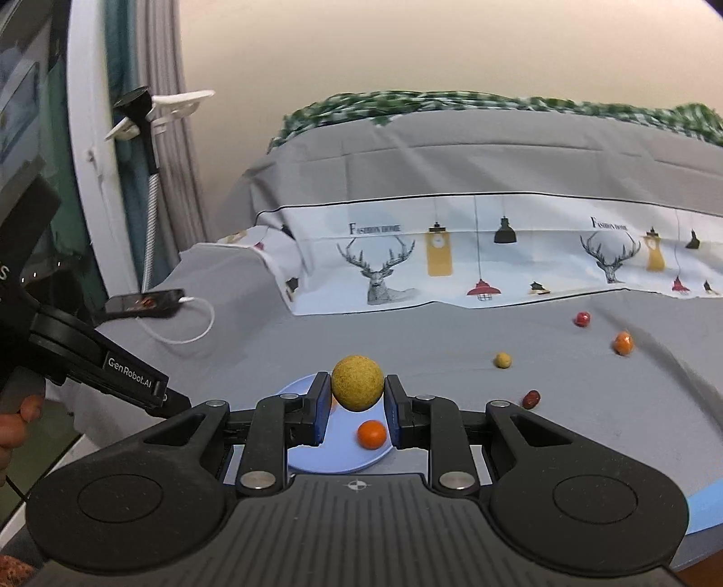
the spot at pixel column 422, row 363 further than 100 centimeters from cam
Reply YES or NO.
NO

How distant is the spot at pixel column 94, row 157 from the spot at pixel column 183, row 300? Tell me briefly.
Straight line: 92.2 centimeters.

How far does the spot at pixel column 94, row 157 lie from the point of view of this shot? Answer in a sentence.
The spot at pixel column 94, row 157 sits about 85.2 centimeters away.

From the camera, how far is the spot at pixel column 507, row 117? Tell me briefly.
69.6 centimeters or so.

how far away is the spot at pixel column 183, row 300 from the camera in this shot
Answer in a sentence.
The camera is 48.8 centimeters from the spot at pixel column 183, row 300.

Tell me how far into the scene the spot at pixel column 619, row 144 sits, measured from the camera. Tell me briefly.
Looks like 60.4 centimeters.

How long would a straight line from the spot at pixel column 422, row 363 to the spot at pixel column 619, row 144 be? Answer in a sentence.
The distance is about 76.2 centimeters.

